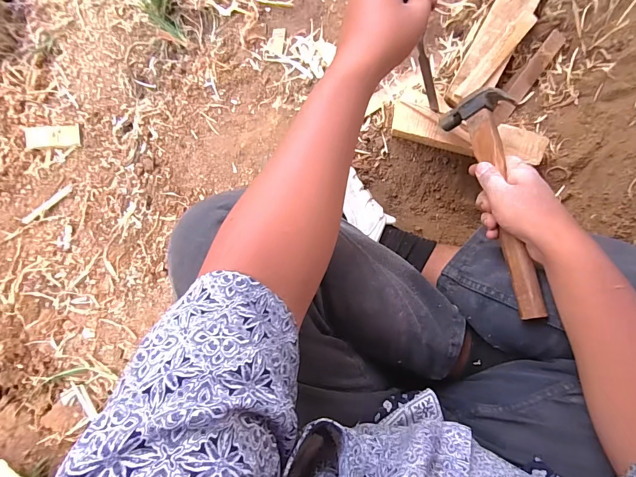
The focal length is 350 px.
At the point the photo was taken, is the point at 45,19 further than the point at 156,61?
Yes

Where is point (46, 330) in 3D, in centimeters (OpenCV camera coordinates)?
(-41.8, 14.2, 55.7)

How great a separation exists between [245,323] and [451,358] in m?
0.293

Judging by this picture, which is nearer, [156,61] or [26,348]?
[26,348]

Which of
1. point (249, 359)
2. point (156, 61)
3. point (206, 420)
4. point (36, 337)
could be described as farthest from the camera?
point (156, 61)

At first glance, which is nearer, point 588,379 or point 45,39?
point 588,379

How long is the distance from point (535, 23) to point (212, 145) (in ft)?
1.666

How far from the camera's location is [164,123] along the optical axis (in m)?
0.616

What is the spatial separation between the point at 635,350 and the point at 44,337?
2.408ft

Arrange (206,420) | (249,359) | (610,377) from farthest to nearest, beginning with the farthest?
1. (610,377)
2. (249,359)
3. (206,420)

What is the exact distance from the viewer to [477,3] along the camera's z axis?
1.685 ft

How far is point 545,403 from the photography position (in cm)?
36.5

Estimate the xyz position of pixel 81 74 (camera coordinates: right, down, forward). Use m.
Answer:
(-0.437, -0.304, 0.679)

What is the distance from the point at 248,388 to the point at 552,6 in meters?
0.619

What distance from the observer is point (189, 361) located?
19.9cm

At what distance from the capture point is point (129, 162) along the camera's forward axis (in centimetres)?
62.0

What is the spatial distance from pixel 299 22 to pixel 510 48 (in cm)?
34.3

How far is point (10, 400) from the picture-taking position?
54.9cm

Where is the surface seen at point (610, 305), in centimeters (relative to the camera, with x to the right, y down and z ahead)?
(25.2, 5.8, 29.8)

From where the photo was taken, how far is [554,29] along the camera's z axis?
1.621 ft

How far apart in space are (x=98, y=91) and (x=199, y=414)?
2.288 ft

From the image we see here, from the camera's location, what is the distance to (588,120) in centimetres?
51.1

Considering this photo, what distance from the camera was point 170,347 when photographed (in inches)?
8.47
